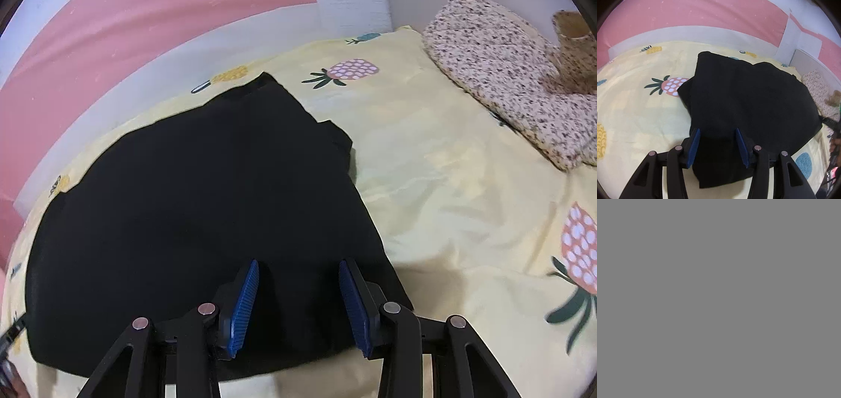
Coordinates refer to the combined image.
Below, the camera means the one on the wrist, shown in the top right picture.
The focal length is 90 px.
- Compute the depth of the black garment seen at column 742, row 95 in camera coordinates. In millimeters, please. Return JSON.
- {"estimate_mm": 173}
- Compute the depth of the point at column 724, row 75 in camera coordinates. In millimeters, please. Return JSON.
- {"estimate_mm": 197}
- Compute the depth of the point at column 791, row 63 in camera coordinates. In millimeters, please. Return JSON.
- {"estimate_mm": 821}
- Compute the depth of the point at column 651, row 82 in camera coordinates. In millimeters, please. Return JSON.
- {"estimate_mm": 244}
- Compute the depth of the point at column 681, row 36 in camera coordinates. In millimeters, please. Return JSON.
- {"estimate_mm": 508}
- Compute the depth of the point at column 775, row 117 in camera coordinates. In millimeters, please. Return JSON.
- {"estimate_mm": 158}
